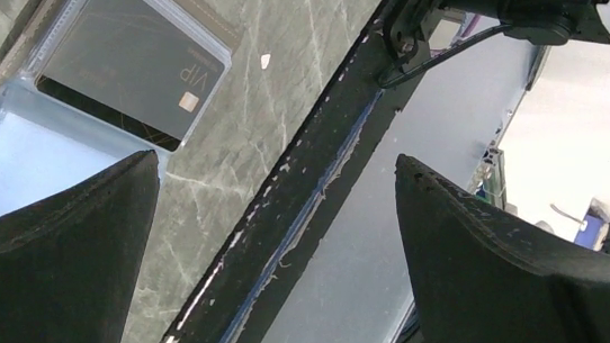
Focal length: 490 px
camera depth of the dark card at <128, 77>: 0.218 m
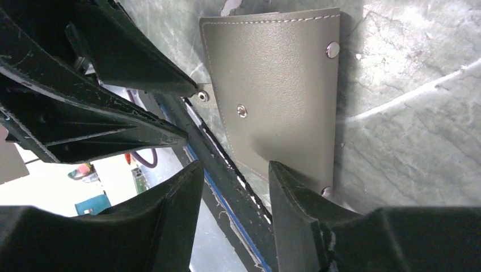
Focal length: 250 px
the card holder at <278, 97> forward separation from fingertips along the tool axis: 0.009 m
